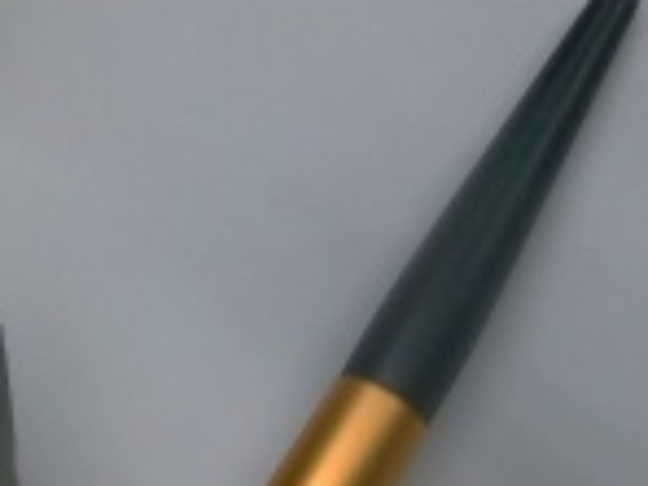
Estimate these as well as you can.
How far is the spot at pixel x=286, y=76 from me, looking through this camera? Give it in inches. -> ~7.4in.
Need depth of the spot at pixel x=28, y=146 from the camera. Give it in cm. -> ~18.4cm.
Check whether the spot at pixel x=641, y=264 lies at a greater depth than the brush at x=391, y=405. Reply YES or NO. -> YES.
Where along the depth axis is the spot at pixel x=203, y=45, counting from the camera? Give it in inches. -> ~7.5in.
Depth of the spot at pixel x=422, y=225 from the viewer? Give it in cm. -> ~17.4cm.
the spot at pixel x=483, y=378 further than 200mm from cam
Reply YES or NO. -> NO.
